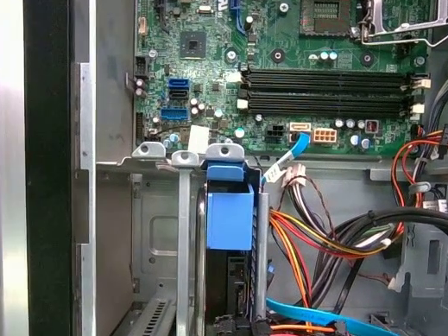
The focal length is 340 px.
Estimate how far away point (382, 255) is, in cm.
31.3
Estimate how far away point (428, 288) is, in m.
0.257
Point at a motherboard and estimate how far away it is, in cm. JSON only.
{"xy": [256, 72], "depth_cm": 28.1}
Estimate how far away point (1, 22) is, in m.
0.136
